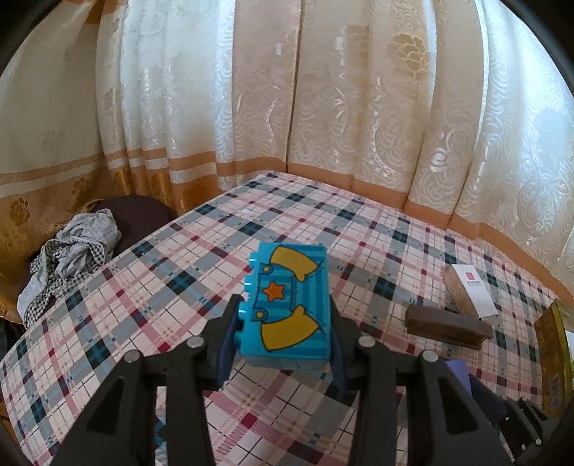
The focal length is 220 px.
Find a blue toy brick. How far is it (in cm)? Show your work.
Position in the image: (286, 313)
Edges: (240, 305), (329, 307)
Span in pixels = √((329 − 240)² + (307 − 305)²) = 89 px
Real span ≈ 4.1 cm
Depth = focal length × real span ÷ span in pixels = 220 × 4.1 ÷ 89 = 10.1 cm
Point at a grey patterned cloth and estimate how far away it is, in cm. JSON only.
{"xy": [94, 235], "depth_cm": 40.5}
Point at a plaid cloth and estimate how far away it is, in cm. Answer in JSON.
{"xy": [156, 295], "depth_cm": 17.7}
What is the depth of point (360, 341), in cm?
7.7
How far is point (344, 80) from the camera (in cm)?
25.5
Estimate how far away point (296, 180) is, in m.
0.39
